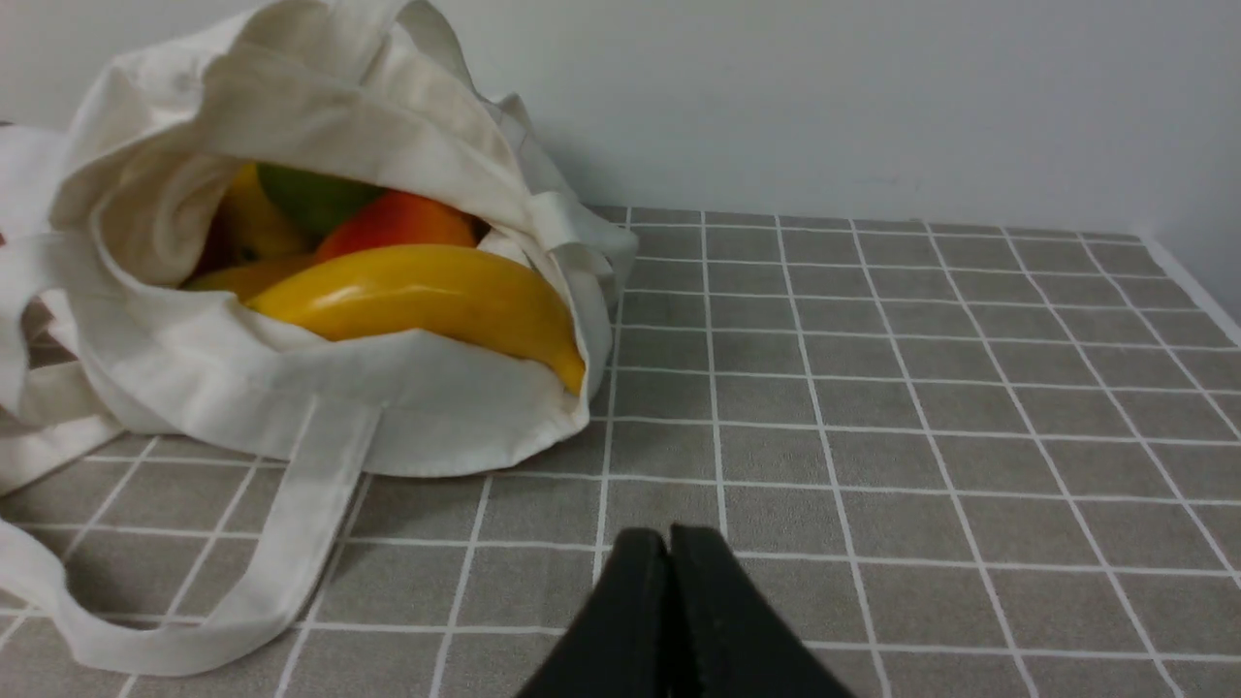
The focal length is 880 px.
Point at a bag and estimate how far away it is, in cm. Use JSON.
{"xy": [303, 88], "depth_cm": 37.4}
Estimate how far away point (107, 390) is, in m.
0.339
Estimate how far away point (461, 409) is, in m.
0.359
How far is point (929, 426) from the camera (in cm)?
42.1
